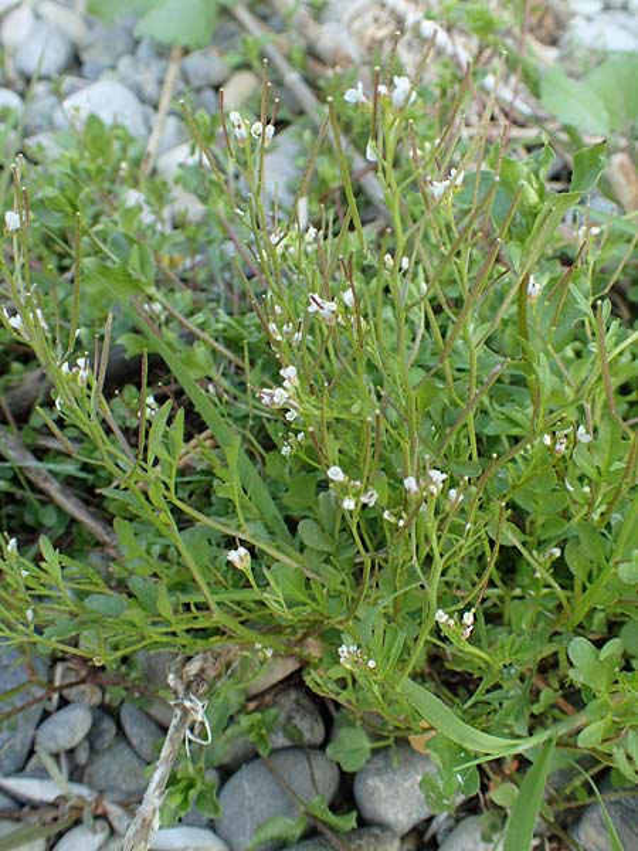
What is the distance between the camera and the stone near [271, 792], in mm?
Approximately 565 millimeters
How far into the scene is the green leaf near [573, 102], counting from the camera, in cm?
Approximately 69.8 centimeters
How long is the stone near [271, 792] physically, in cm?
Approximately 4.6 centimeters
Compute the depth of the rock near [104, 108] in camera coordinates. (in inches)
Approximately 31.6 inches
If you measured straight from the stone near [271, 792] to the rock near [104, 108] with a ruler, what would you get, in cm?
Approximately 38.6 centimeters
